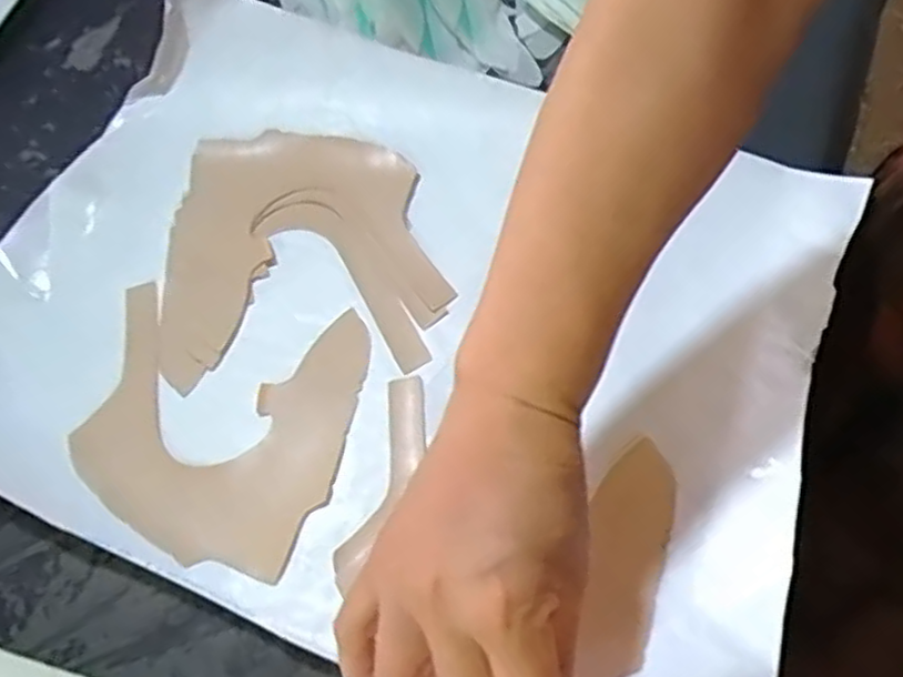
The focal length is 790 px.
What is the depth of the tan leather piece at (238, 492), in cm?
43.3
